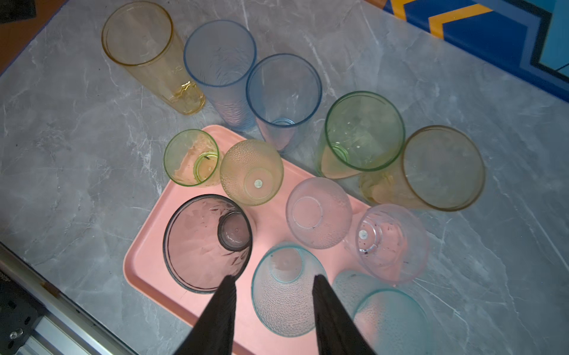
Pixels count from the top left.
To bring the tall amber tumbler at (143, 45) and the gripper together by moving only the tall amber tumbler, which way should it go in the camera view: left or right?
right

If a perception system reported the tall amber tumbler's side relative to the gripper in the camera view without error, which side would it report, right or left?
left

